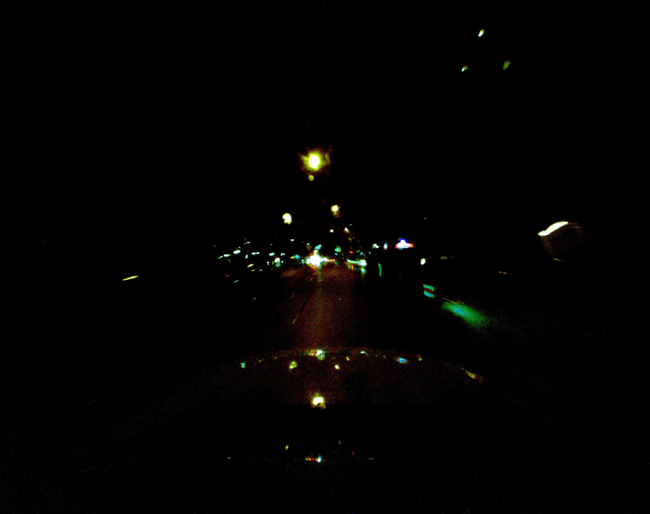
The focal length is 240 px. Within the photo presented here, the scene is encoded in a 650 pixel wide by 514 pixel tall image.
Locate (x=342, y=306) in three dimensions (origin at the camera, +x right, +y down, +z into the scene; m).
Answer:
(0.40, 1.51, 7.39)

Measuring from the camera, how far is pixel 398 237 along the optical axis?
108ft

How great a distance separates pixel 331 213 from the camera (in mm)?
46662

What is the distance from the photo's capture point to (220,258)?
31867 millimetres

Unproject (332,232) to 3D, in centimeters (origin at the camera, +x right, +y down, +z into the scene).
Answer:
(57, -519, 5481)

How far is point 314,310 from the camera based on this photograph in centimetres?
702

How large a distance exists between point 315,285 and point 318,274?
747 cm

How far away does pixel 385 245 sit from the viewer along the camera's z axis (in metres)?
40.2

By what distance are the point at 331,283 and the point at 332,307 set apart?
6363 millimetres

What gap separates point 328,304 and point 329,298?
3.28ft

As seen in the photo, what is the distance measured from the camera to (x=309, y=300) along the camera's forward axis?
8.46 meters

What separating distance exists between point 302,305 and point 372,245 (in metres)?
35.9

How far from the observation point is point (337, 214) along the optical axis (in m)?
40.9

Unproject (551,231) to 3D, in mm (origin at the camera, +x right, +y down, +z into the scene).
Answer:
(12512, -1321, 13704)

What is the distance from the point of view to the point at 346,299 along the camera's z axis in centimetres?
854

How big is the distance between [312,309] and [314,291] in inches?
137

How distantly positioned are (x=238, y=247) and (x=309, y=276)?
4617 centimetres

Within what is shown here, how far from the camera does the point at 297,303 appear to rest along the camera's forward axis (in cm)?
797
